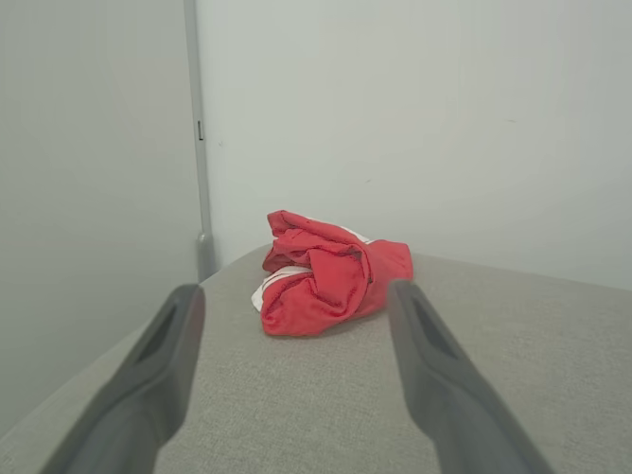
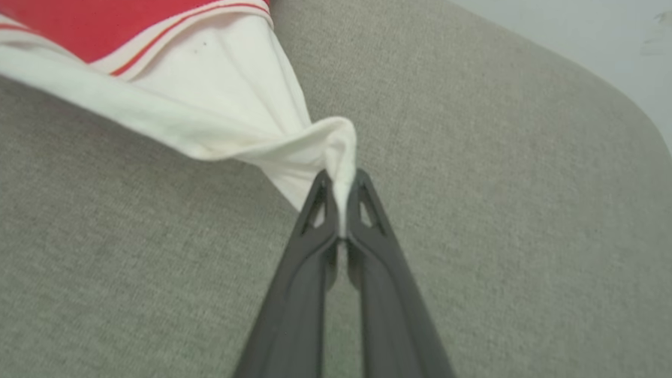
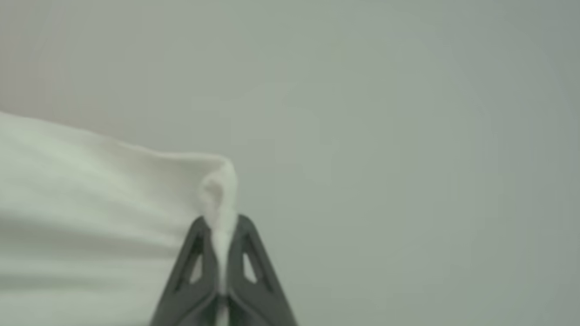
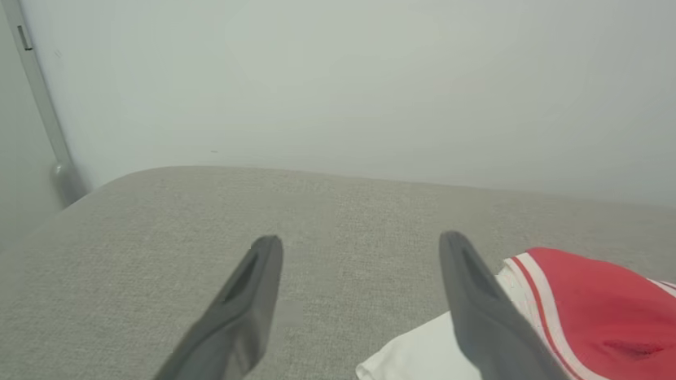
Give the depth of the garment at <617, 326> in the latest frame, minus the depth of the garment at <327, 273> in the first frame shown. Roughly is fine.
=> -19 cm.
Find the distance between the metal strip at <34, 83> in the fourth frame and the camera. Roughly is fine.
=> 67 cm.
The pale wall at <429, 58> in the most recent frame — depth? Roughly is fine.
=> 57 cm.
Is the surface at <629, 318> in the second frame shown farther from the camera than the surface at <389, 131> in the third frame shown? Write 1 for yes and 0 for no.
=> 0
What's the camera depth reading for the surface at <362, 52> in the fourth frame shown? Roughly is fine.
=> 58 cm.
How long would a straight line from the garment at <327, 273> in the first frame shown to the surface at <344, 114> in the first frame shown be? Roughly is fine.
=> 44 cm.
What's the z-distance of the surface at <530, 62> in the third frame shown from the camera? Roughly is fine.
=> 29 cm.
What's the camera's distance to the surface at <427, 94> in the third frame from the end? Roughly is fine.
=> 23 cm.
